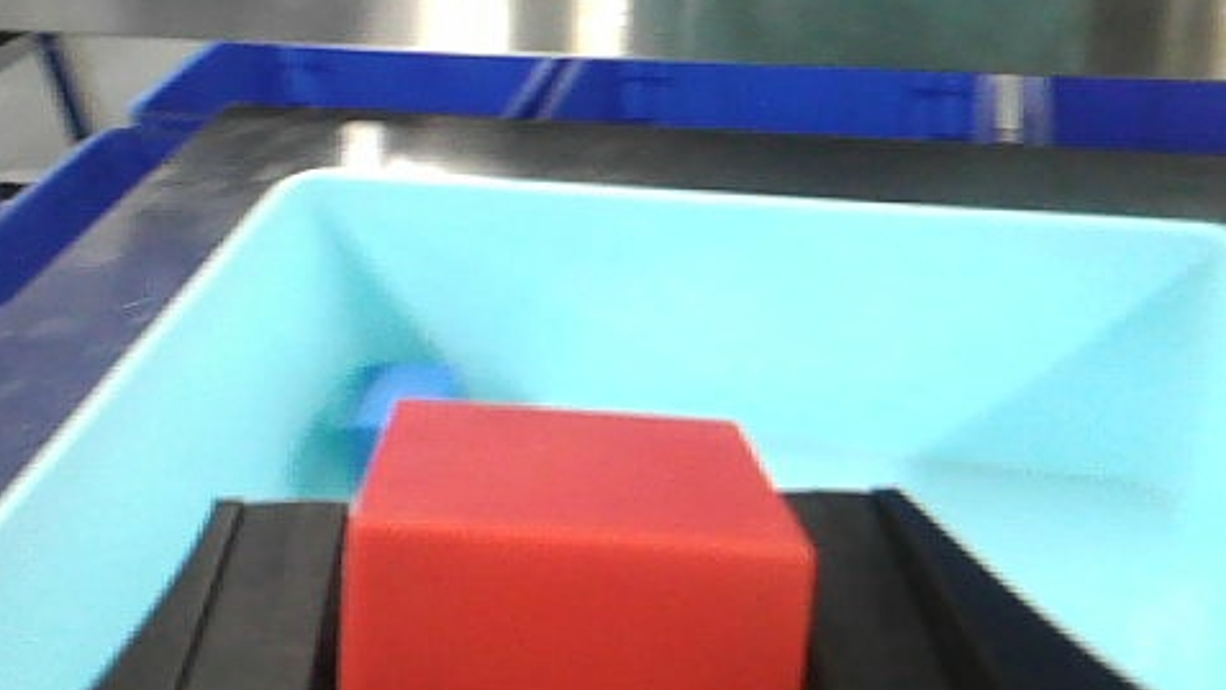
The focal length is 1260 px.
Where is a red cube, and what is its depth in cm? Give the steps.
Pixel: (578, 604)
Opposite edges: (341, 645), (805, 661)
Apparent size = √((805 - 341)² + (661 - 645)²) = 464 px
Actual size ≈ 3.3 cm
Distance from the camera = focal length × actual size / apparent size = 1260 × 3.3 / 464 = 9.0 cm
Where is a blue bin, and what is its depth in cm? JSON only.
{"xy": [42, 224], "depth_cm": 120.3}
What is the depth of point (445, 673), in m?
0.092
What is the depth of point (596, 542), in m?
0.090
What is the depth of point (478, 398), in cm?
50.0
